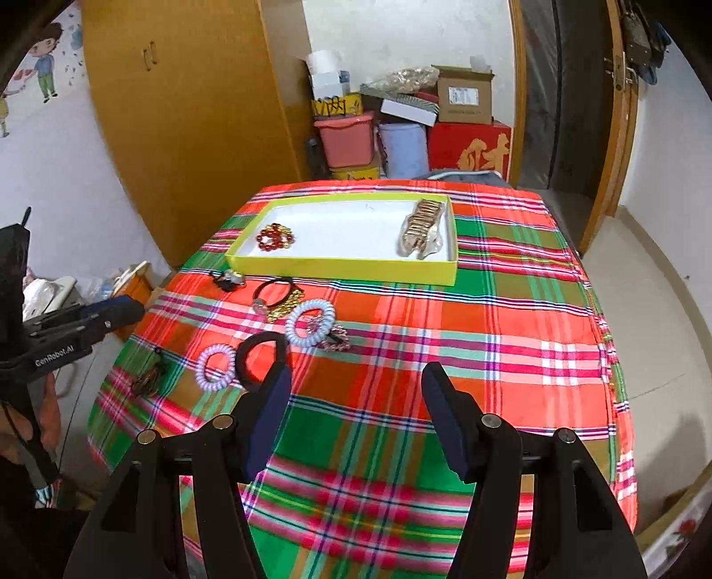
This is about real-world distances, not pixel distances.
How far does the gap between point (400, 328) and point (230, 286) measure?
21.0 cm

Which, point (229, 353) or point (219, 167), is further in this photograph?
point (219, 167)

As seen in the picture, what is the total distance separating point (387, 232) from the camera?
1.167ft

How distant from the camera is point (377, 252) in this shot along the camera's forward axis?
0.329m

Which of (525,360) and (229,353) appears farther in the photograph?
(229,353)

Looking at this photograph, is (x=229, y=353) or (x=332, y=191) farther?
(x=332, y=191)

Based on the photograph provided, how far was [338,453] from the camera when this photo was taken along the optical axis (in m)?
0.180

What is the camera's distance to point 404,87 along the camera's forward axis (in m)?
0.783

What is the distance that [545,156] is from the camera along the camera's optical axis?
1259 millimetres

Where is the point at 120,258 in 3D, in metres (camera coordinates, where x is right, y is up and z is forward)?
(-1.030, 0.176, 0.868)

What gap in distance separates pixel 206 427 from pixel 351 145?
1068 millimetres

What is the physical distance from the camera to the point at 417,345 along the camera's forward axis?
0.771 ft

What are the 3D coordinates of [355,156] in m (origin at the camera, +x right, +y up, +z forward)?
(0.006, 0.559, 0.970)

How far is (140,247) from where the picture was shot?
0.967 metres

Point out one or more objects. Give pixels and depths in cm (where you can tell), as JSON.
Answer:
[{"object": "wooden wardrobe", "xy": [187, 112], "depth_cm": 60.4}, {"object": "lilac spiral band", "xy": [216, 366]}, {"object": "black band", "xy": [258, 356]}, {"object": "white spiral band", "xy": [310, 322]}, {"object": "small dark brooch", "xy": [229, 279], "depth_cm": 31.4}, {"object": "red bead bracelet", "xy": [275, 237]}]

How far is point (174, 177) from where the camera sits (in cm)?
78.5

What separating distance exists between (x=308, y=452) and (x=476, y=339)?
0.172 m

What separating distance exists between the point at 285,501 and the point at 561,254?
0.409 metres
